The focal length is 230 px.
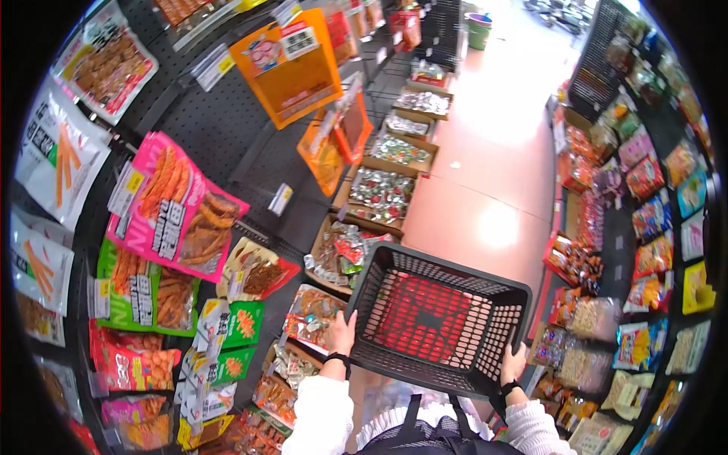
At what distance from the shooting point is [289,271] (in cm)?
66.3

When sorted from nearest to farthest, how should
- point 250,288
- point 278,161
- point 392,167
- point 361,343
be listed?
point 250,288, point 278,161, point 361,343, point 392,167

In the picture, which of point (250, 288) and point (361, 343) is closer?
point (250, 288)

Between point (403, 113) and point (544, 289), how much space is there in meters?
1.375

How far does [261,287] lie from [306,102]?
1.660 feet

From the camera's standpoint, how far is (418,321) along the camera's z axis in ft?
2.506

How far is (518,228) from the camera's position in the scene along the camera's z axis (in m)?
1.271

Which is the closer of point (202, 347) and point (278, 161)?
point (202, 347)

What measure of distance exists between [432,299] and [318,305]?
558 mm

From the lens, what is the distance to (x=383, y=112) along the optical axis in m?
1.330

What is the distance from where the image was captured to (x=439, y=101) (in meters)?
1.371

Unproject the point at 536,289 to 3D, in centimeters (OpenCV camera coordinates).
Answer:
(99.5, 34.0, 107.1)

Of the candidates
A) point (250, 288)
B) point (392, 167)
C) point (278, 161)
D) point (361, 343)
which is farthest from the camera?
point (392, 167)

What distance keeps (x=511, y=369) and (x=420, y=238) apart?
43.84 inches

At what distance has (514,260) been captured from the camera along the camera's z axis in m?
1.196

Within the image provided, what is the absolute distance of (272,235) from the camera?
78.4cm

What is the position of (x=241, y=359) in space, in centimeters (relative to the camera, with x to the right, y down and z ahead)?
(-37.6, 38.3, 55.2)

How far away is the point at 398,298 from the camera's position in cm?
80.7

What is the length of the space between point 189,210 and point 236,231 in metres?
0.371

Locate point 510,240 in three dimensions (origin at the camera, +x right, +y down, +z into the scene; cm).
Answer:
(89.8, 5.7, 125.9)

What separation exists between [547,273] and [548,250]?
0.147 meters

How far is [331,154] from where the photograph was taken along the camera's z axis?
68.5 centimetres
